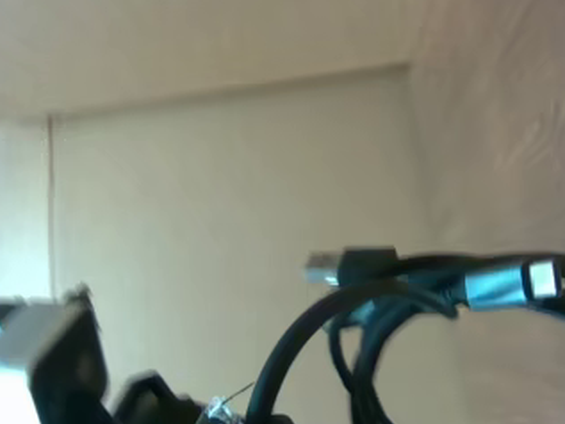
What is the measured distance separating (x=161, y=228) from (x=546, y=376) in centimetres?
64.2

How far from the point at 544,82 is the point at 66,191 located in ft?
2.599

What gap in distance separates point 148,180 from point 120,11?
1.167 feet

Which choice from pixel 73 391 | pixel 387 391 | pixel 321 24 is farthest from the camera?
pixel 387 391

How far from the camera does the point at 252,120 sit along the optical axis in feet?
3.297

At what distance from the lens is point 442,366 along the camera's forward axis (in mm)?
921

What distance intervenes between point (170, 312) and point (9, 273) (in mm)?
294

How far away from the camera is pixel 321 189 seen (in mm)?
989

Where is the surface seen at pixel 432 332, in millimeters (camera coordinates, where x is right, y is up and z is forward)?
(239, -194, 933)

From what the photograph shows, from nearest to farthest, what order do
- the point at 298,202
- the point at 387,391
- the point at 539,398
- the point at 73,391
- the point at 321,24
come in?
1. the point at 73,391
2. the point at 539,398
3. the point at 321,24
4. the point at 387,391
5. the point at 298,202

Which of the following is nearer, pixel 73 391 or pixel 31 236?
pixel 73 391

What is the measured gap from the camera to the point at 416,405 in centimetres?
91.2

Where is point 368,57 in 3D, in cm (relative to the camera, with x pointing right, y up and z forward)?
(13.0, 23.6, 90.1)

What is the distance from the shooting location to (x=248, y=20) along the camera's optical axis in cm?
75.1

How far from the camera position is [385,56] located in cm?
90.0

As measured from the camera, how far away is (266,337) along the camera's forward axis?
0.947m

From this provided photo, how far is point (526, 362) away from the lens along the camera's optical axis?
614mm

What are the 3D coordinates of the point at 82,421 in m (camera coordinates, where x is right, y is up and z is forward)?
(-0.071, -0.075, 0.201)

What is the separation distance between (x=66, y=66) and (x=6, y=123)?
0.792 feet

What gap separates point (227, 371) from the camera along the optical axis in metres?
0.938

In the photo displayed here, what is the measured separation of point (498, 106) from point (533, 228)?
13.4 centimetres

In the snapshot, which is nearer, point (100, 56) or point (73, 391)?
point (73, 391)

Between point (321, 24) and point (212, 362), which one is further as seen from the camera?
point (212, 362)
